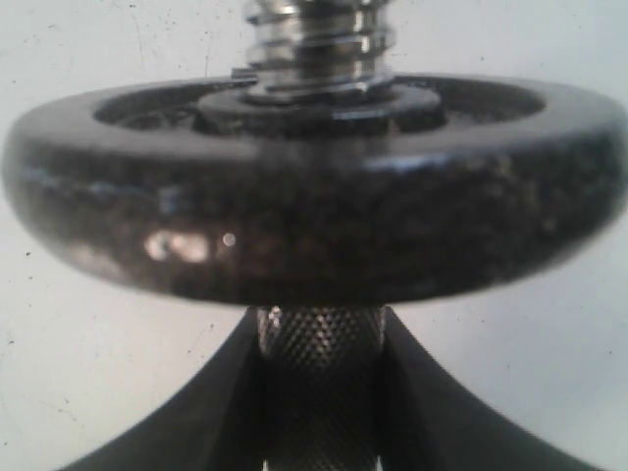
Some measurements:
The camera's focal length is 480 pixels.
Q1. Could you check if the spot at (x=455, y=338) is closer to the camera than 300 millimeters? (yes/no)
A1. yes

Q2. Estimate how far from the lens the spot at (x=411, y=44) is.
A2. That's 180 millimeters.

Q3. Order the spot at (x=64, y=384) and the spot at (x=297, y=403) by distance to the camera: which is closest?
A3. Pretty sure it's the spot at (x=297, y=403).

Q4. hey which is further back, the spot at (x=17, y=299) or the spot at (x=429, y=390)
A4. The spot at (x=17, y=299) is farther.

